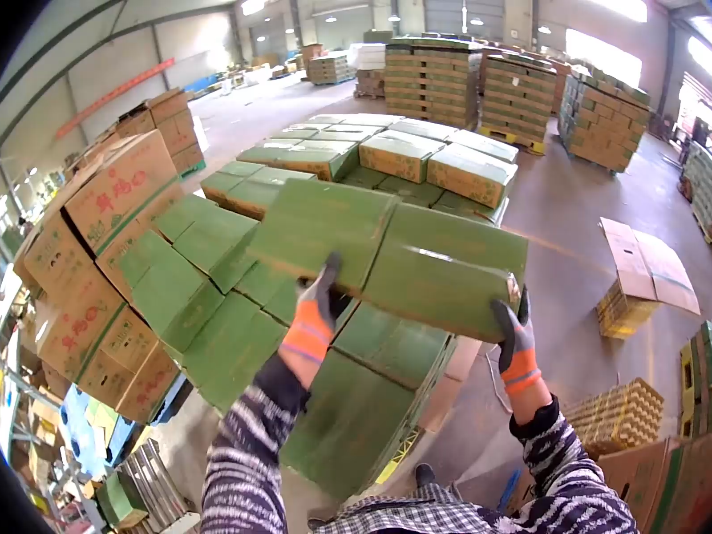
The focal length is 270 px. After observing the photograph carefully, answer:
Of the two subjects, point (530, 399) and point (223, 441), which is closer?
point (223, 441)

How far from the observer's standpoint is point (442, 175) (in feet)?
2.569

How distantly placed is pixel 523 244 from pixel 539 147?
3897 mm

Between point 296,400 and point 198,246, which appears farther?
point 198,246

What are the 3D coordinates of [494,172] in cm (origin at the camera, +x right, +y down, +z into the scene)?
(42.0, -28.9, 72.1)

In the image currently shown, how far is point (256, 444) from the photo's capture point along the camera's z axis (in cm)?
28.8

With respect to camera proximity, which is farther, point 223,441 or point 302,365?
point 302,365

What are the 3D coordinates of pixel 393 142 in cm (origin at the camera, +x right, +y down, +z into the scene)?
(12.7, -44.0, 88.7)

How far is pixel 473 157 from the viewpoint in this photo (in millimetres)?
783

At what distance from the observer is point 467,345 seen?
4.156ft

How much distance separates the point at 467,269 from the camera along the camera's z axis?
40.9 centimetres

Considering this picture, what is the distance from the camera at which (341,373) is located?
480 millimetres

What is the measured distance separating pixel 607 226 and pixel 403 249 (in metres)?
1.665

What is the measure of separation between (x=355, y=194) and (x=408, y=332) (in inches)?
11.02

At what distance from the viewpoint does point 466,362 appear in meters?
1.243

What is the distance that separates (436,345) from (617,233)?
1616 mm

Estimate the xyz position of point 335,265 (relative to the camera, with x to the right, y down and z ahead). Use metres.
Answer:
(-0.034, -0.002, 0.445)

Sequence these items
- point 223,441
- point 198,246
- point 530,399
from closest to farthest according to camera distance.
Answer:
point 223,441 → point 530,399 → point 198,246

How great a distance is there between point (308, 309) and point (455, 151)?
72.8cm

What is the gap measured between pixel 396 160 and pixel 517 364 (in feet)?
2.341

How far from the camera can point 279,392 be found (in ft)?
1.117

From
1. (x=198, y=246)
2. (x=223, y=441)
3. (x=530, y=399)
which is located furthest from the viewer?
(x=198, y=246)

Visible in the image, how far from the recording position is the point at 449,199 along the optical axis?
78.4 cm
